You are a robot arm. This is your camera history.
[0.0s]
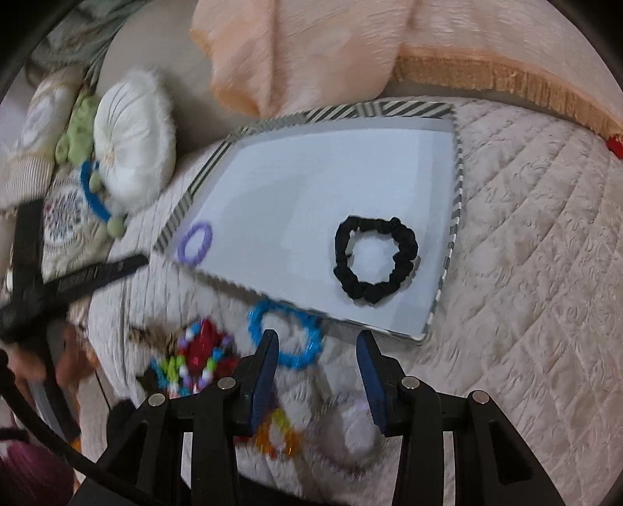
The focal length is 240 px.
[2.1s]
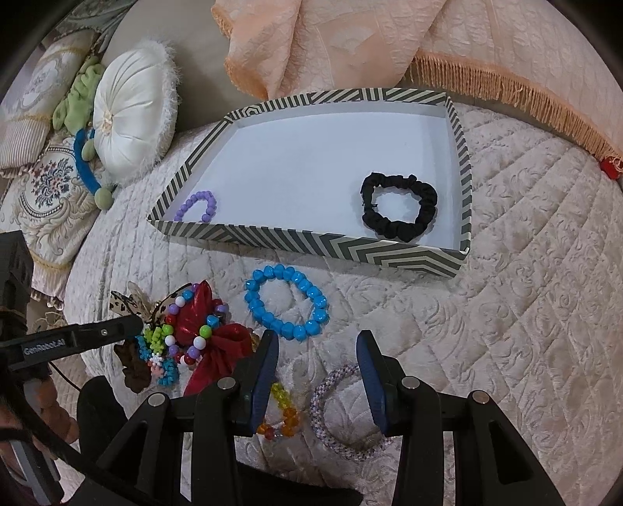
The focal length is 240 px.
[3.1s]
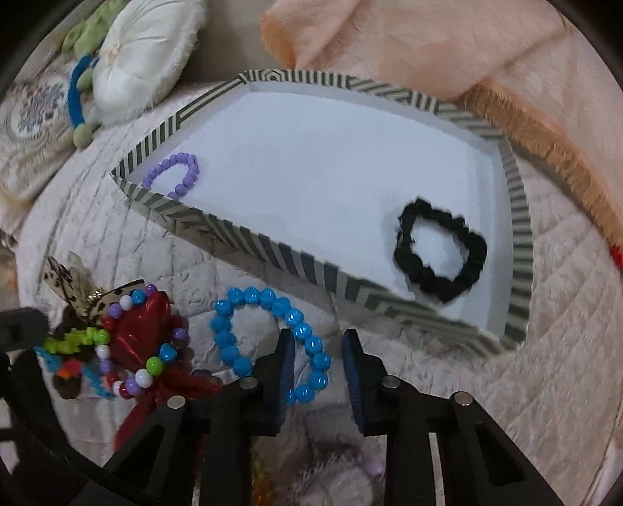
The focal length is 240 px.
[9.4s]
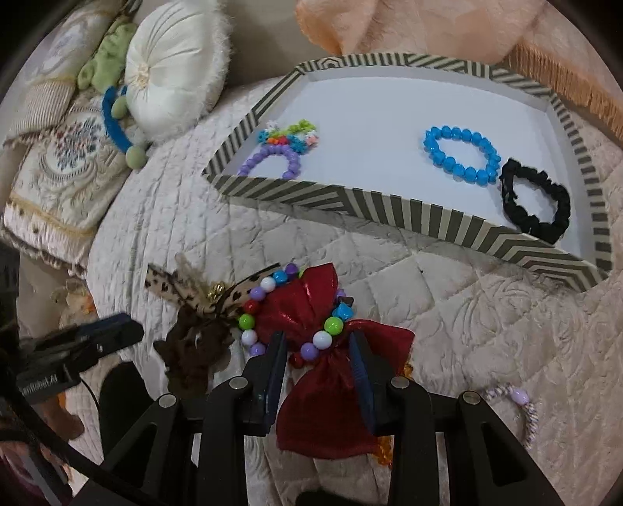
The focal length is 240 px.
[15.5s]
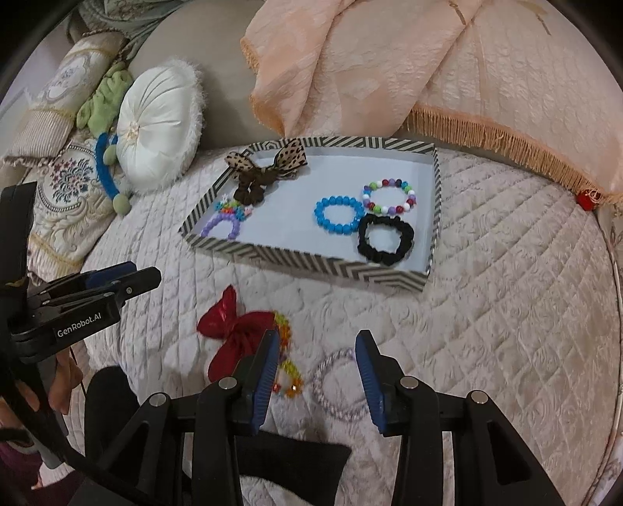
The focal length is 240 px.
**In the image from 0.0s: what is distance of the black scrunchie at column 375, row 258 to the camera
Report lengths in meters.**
approximately 0.173 m

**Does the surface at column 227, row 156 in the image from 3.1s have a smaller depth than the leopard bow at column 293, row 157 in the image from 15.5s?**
yes

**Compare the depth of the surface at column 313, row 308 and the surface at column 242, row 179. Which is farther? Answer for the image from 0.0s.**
the surface at column 242, row 179

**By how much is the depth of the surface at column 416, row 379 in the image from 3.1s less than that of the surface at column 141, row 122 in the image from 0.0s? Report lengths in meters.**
0.216 m

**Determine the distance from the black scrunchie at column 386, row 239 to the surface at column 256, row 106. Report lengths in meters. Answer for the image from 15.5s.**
approximately 0.364 m

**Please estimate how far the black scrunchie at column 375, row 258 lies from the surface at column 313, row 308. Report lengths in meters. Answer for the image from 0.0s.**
approximately 0.060 m

